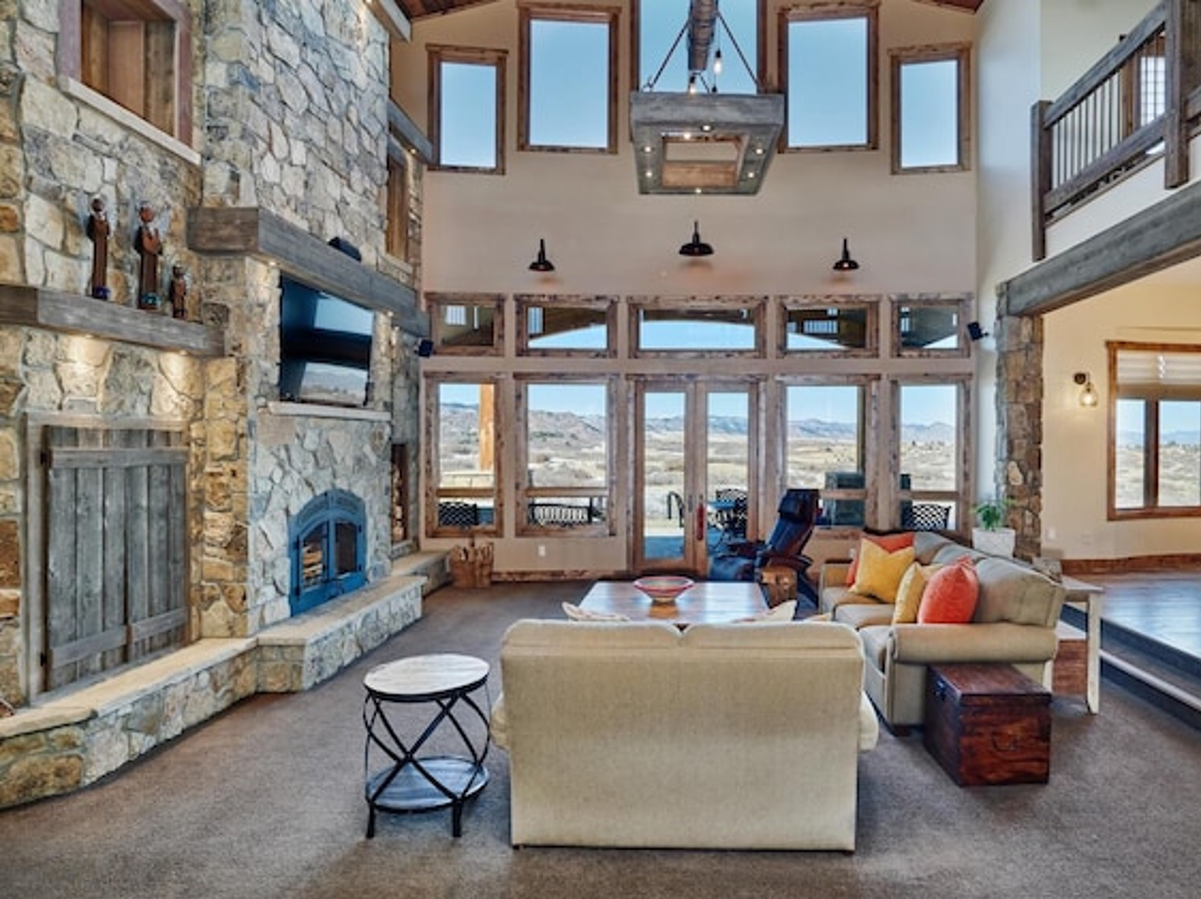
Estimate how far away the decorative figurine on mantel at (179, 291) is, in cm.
405.5
